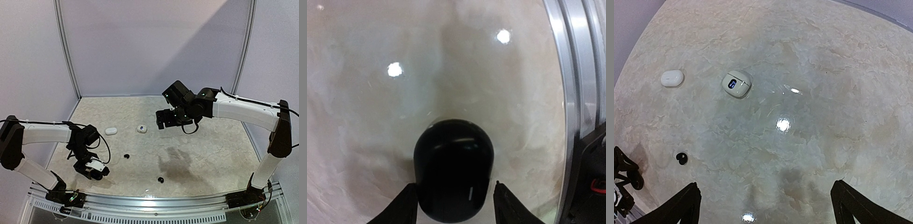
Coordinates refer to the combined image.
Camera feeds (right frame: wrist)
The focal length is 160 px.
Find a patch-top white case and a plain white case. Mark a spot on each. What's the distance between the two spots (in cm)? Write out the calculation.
Patch-top white case: at (736, 83), depth ≈ 28.9 cm
Plain white case: at (672, 78), depth ≈ 32.2 cm
Gap across the image ≈ 16.3 cm
Depth gap = 32.2 − 28.9 = 3.3 cm
Distance = √(gap across the image² + depth gap²) = √(16.3² + 3.3²) = 16.6 cm
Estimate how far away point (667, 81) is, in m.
0.324
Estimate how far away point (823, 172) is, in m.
0.253
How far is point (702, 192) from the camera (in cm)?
27.1
